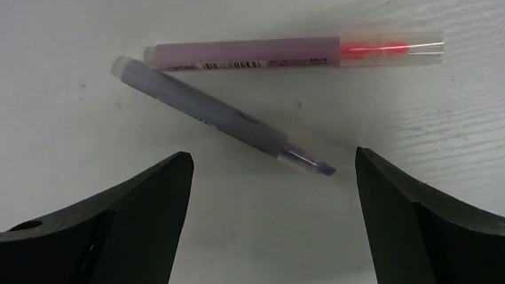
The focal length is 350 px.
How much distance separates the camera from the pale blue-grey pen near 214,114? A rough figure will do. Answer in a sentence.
The camera sees the pale blue-grey pen near 214,114 at a depth of 6 in.
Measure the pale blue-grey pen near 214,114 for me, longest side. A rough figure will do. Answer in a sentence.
The span of the pale blue-grey pen near 214,114 along its longest direction is 4 in.
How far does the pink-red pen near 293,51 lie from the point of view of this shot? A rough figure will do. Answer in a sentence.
From the lens, the pink-red pen near 293,51 is about 5 in away.
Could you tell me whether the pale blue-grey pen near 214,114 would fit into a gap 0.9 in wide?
yes
